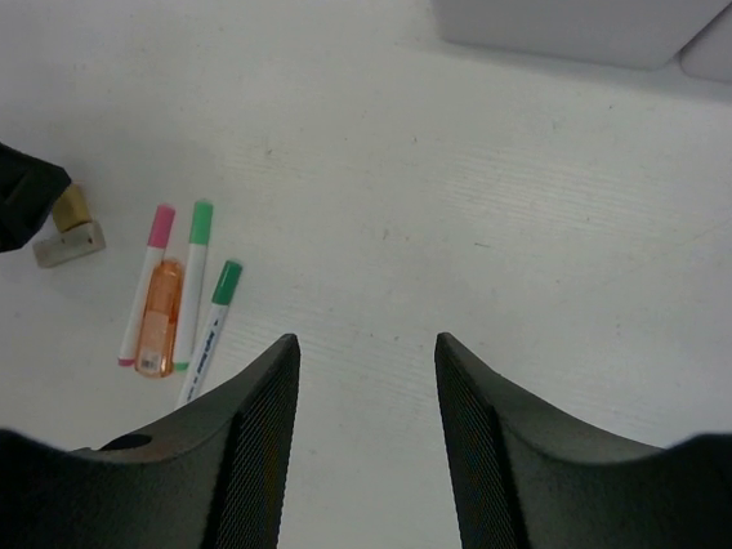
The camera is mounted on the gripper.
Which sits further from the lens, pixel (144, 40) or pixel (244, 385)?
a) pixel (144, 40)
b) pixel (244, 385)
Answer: a) pixel (144, 40)
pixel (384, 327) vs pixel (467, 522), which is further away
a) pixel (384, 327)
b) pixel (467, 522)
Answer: a) pixel (384, 327)
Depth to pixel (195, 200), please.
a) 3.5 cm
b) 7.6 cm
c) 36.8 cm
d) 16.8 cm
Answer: c) 36.8 cm
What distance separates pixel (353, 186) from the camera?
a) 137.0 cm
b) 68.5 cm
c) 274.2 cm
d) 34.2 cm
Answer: d) 34.2 cm
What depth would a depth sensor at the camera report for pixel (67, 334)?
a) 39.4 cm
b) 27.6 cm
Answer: a) 39.4 cm
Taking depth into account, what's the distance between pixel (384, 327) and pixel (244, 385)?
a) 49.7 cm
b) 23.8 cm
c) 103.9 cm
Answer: b) 23.8 cm
